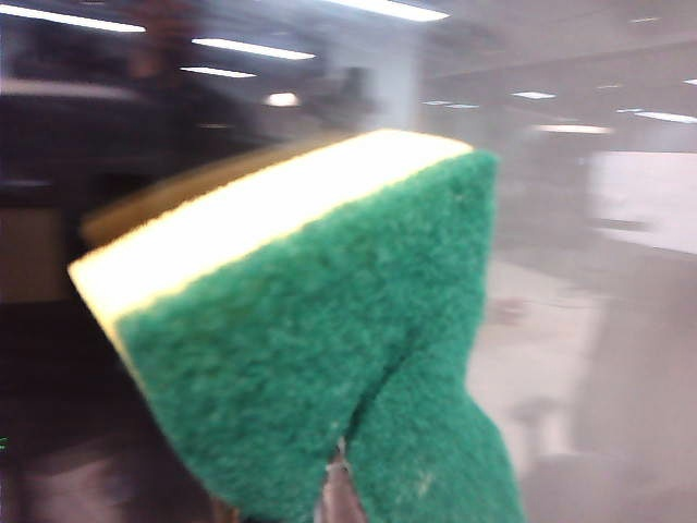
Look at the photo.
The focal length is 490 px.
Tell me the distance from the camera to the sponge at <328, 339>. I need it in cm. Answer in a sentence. The sponge at <328, 339> is at a depth of 7.8 centimetres.
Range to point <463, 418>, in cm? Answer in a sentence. Point <463, 418> is at a depth of 9.5 centimetres.
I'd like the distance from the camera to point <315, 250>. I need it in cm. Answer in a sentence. From where the picture was taken, point <315, 250> is about 7.5 centimetres away.
